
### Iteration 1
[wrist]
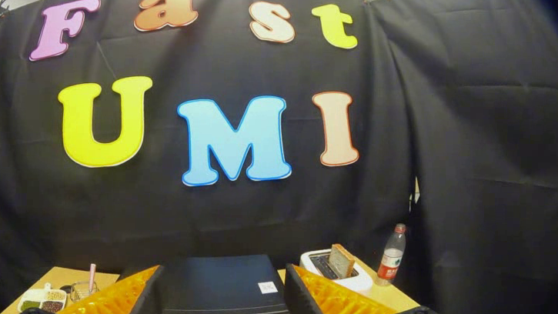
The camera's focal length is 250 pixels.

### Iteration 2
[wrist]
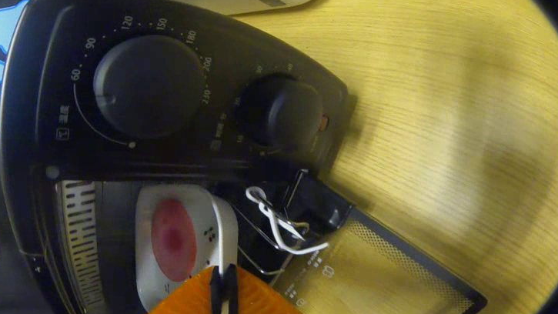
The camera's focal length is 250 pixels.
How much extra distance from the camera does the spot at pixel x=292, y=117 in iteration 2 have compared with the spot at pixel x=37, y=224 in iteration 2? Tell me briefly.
5.3 centimeters farther.

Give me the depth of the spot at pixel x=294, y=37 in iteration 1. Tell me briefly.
About 94.8 centimeters.

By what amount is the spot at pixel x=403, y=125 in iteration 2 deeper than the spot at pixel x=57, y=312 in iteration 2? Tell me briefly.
About 8.5 centimeters.

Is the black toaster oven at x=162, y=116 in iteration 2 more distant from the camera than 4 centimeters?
yes

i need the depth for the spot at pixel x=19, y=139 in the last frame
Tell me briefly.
4.9 centimeters or so.

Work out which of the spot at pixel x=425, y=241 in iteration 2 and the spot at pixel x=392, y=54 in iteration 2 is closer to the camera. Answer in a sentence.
I'd say the spot at pixel x=425, y=241 in iteration 2.

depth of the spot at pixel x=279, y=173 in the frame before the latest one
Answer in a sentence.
I'd estimate 87.9 centimeters.

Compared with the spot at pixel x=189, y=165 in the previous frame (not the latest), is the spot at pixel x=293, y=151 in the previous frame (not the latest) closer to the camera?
no

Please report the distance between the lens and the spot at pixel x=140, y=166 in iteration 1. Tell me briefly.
70.5 centimeters from the camera.

